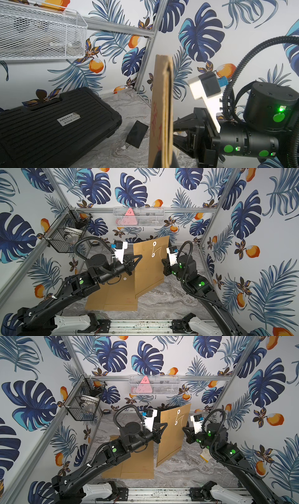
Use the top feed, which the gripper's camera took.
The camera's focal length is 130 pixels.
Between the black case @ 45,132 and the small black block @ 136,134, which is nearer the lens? the black case
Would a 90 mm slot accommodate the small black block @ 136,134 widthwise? yes
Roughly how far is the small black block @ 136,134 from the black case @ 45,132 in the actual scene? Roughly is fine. 32 cm
